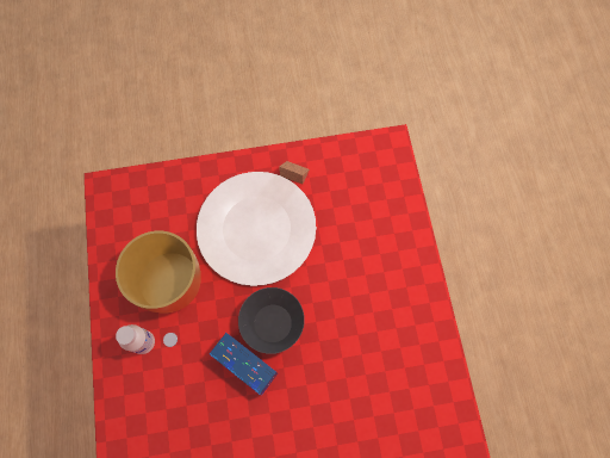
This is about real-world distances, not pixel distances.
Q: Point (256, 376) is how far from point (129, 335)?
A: roughly 0.22 meters
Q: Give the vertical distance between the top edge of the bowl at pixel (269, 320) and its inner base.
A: roughly 0.04 meters
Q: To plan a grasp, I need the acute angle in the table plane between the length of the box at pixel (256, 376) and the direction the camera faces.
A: roughly 53 degrees
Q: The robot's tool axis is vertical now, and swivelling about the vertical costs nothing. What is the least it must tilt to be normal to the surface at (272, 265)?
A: roughly 15 degrees
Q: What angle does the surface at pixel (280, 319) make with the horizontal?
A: roughly 0 degrees
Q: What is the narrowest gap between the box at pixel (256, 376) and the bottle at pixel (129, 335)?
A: roughly 0.11 meters
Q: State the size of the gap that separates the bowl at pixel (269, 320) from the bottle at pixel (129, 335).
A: roughly 0.16 meters
